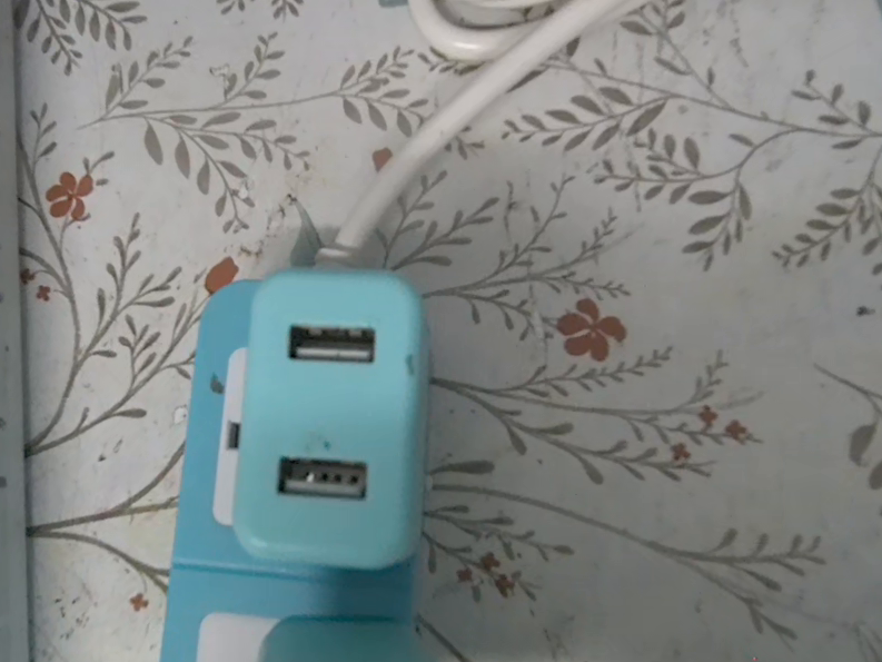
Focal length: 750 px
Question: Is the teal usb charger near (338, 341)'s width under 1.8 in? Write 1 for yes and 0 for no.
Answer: 1

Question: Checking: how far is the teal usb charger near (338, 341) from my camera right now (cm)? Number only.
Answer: 10.9

